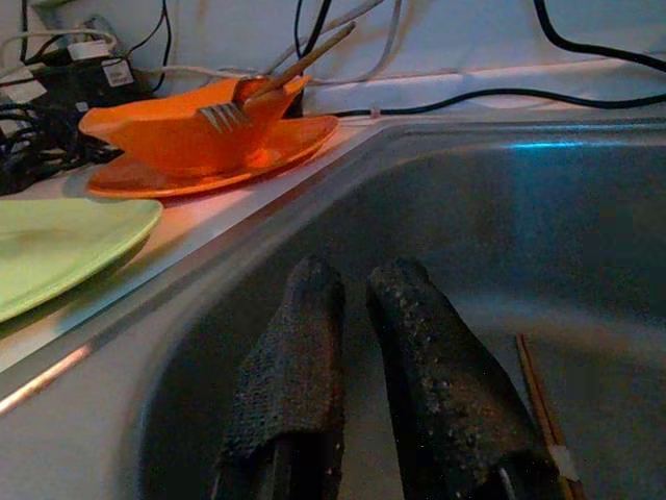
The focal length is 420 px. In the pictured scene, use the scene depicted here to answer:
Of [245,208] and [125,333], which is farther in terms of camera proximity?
[245,208]

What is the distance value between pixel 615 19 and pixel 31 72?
2.232ft

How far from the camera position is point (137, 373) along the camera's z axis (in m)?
0.15

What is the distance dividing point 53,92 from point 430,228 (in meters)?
0.55

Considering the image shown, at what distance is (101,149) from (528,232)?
476 millimetres

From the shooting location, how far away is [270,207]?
0.895ft

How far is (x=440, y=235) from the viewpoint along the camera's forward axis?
35.0 cm

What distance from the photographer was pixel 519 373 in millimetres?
339

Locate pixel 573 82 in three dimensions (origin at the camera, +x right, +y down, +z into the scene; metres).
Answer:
(0.213, -0.142, 0.360)

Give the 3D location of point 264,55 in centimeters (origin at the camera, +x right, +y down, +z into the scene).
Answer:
(-8.2, -23.0, 50.4)

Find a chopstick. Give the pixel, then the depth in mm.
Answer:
[540,401], 312 mm

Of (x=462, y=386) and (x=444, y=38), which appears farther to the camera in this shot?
(x=444, y=38)

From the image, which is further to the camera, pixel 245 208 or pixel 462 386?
pixel 245 208

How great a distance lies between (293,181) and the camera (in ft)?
1.03

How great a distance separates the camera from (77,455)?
12.0 centimetres

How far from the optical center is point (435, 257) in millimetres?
356

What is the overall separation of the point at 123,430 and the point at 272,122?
0.25 meters

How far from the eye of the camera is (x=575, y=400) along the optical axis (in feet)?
1.01
